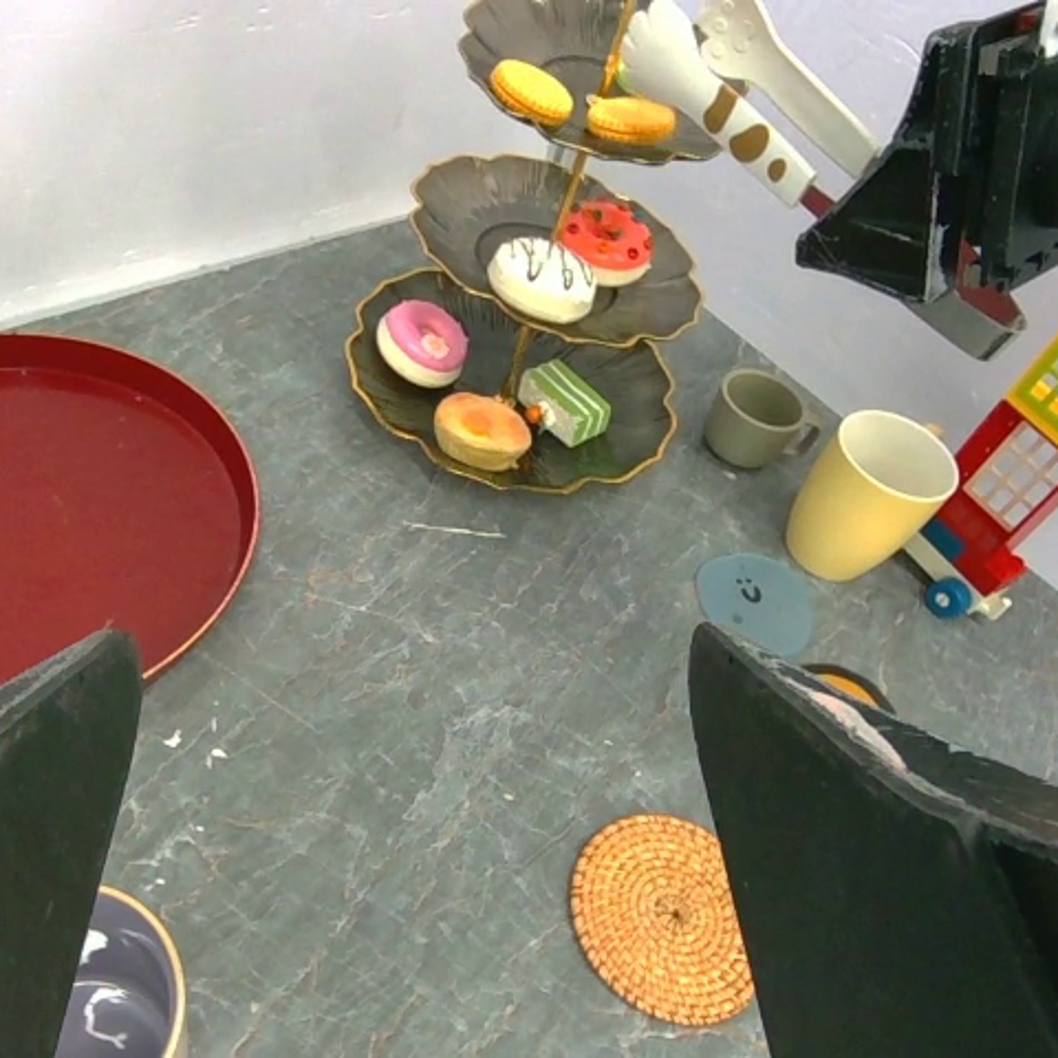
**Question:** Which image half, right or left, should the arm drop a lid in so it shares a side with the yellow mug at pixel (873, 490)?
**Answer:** right

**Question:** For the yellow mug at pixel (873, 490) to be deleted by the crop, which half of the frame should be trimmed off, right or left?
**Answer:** right

